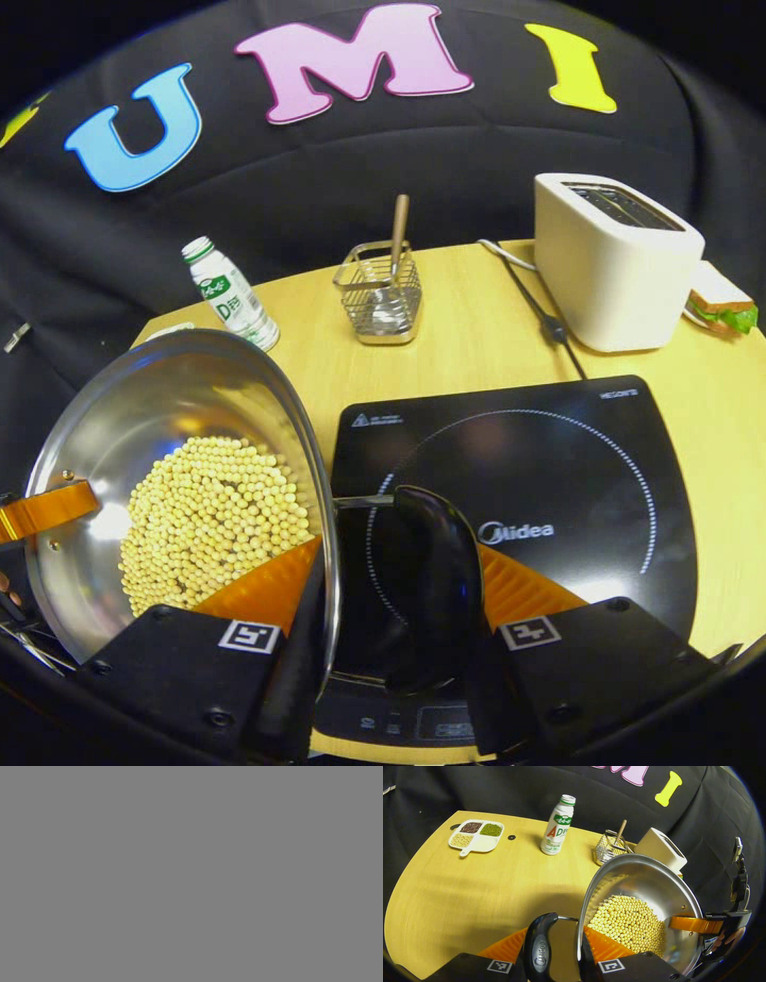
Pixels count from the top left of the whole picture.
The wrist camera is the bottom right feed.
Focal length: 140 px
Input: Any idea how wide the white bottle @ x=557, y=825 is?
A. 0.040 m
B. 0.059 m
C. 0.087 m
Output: B. 0.059 m
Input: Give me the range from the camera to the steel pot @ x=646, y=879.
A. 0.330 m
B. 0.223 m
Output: B. 0.223 m
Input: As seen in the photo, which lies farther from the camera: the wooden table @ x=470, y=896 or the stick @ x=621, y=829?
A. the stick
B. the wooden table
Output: A. the stick
